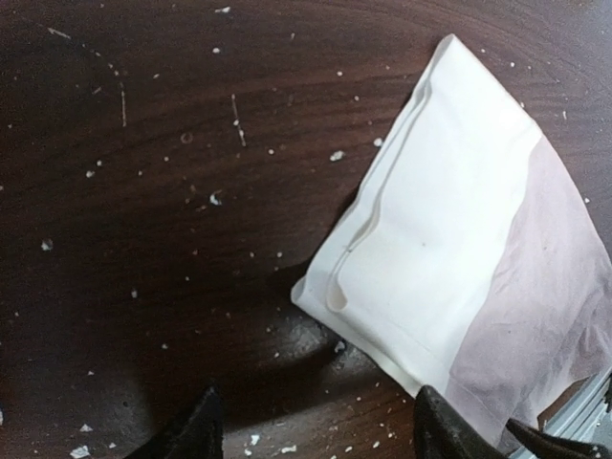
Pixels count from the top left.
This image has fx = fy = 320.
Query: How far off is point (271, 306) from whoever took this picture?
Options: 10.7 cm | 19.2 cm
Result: 10.7 cm
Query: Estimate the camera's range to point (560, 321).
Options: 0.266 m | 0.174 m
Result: 0.174 m
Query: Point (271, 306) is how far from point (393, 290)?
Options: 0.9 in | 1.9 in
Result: 1.9 in
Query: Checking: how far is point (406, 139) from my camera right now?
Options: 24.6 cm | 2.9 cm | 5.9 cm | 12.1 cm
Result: 12.1 cm
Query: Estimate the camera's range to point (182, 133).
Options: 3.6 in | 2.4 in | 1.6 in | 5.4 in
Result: 3.6 in
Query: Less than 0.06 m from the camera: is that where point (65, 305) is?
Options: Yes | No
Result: No
